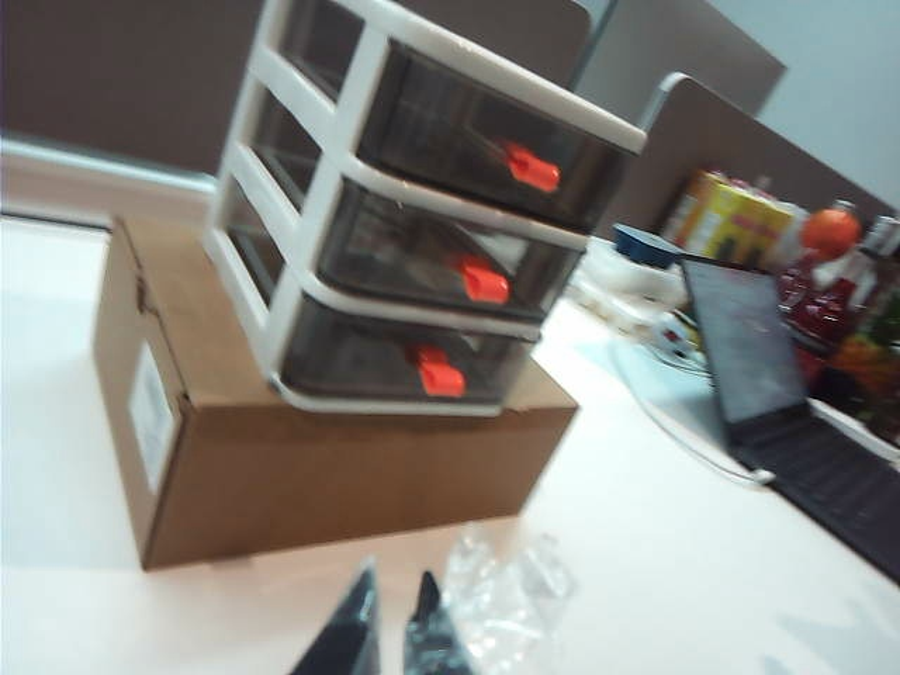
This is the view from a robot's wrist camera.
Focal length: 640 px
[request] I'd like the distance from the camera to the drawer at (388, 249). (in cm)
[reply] 26.7 centimeters.
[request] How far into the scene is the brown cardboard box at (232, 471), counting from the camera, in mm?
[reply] 283 millimeters.
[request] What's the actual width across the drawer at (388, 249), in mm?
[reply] 41 millimeters.
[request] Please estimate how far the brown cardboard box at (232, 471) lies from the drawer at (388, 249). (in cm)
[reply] 12.0 centimeters.
